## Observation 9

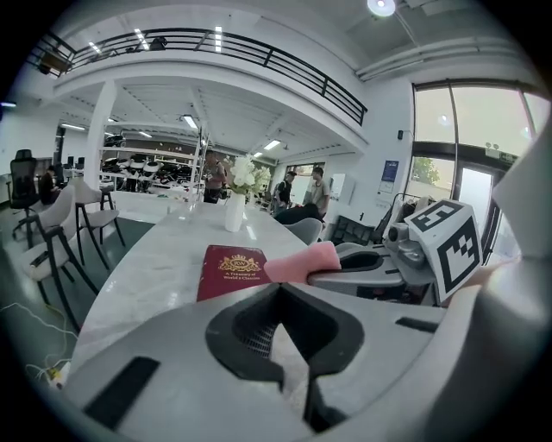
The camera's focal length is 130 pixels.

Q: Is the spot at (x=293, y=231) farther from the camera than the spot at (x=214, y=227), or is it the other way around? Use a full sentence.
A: Of the spot at (x=293, y=231) and the spot at (x=214, y=227), the one farther from the camera is the spot at (x=293, y=231).
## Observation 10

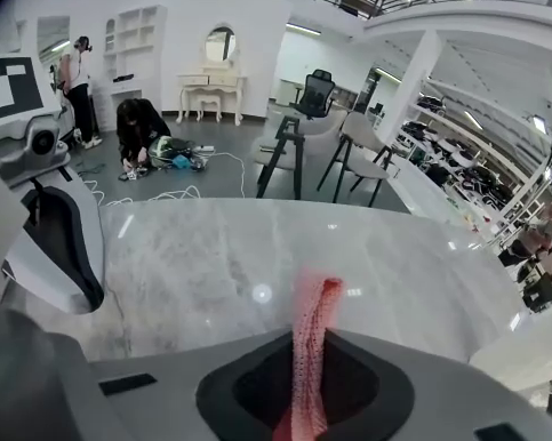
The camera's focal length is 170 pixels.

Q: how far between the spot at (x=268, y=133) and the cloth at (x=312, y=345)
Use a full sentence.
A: Between the spot at (x=268, y=133) and the cloth at (x=312, y=345), the distance is 2946 millimetres.
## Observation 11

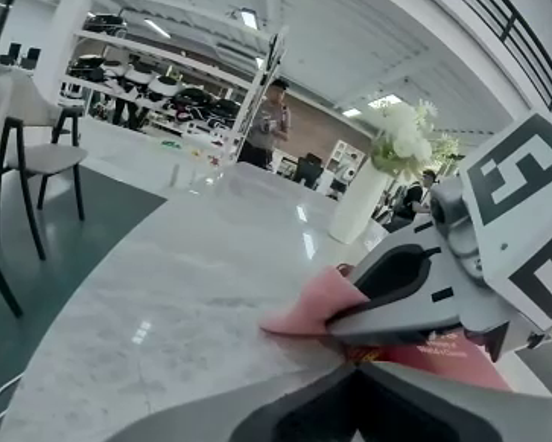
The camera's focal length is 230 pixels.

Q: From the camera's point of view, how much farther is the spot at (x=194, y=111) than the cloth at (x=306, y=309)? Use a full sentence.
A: Depth-wise, the spot at (x=194, y=111) exceeds the cloth at (x=306, y=309) by 1789 millimetres.
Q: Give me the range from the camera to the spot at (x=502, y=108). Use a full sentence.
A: The spot at (x=502, y=108) sits 1598 millimetres from the camera.
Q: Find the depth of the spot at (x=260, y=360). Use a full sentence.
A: The spot at (x=260, y=360) appears at a camera distance of 159 millimetres.
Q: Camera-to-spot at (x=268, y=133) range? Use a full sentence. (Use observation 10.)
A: Along the camera's viewing axis, the spot at (x=268, y=133) is 2641 millimetres out.
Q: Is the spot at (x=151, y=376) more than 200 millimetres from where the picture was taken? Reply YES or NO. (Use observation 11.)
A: NO.
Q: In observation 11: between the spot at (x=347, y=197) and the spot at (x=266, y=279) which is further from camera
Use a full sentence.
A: Of the spot at (x=347, y=197) and the spot at (x=266, y=279), the more remote from the camera is the spot at (x=347, y=197).
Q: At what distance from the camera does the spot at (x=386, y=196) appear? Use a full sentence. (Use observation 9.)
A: Along the camera's viewing axis, the spot at (x=386, y=196) is 2135 millimetres out.
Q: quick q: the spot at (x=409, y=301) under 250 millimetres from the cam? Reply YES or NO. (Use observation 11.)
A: YES.
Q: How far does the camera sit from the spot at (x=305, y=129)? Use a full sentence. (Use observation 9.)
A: The range from the camera to the spot at (x=305, y=129) is 2996 millimetres.
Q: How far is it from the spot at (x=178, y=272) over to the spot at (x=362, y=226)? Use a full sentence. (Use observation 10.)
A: The distance from the spot at (x=178, y=272) to the spot at (x=362, y=226) is 261 millimetres.
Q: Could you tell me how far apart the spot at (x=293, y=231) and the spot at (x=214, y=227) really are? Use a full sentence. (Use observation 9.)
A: The distance from the spot at (x=293, y=231) to the spot at (x=214, y=227) is 749 millimetres.
